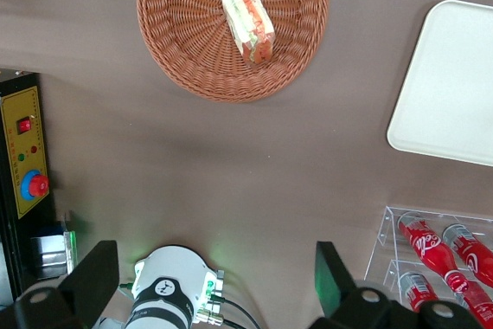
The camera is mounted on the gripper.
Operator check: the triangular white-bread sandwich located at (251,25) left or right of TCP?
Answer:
Right.
